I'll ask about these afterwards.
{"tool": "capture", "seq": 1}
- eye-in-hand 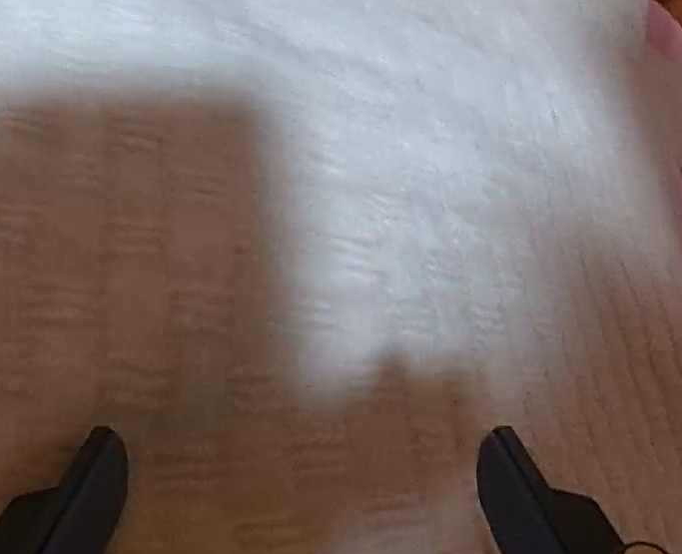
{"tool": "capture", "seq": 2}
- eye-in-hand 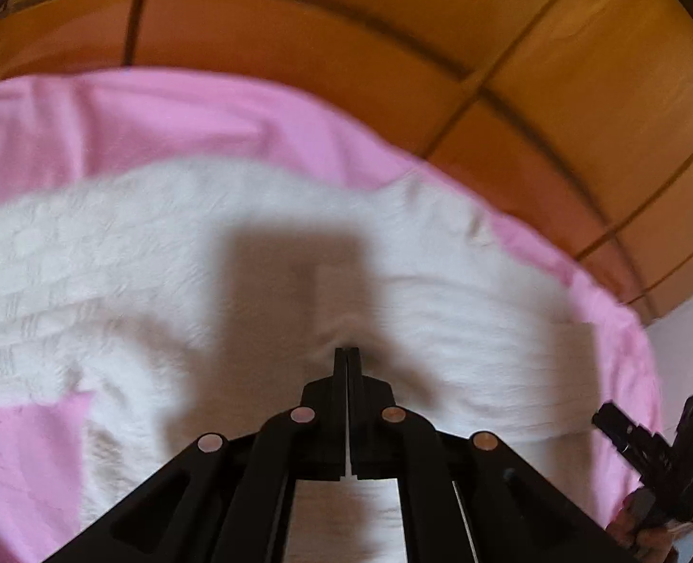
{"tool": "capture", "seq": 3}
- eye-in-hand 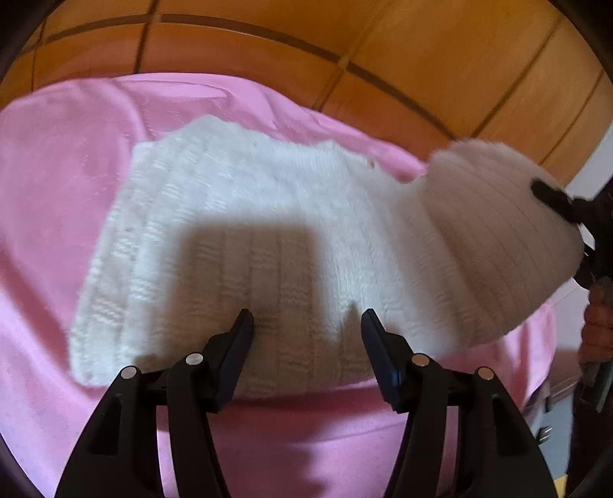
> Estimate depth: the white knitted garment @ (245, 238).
14.1 cm
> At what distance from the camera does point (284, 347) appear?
11.3 cm
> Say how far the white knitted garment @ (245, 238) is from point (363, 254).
8.1 cm
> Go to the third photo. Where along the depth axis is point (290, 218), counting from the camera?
16.4 cm
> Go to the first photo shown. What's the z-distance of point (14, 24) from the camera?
16.2 cm
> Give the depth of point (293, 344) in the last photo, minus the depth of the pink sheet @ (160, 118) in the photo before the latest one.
-9.0 cm
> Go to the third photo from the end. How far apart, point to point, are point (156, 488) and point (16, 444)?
3.5 cm
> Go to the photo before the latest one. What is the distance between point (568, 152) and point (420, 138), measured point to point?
23.8 cm
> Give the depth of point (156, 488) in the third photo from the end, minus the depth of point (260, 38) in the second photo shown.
-10.8 cm
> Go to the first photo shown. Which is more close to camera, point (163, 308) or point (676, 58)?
point (163, 308)
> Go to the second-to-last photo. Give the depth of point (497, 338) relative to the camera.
22.7 cm
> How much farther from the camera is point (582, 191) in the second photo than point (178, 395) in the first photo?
21.4 cm
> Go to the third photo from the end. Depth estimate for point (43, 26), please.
16.8 cm
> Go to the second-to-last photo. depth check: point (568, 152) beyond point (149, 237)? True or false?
true
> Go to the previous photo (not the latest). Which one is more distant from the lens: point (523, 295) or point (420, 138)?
point (420, 138)
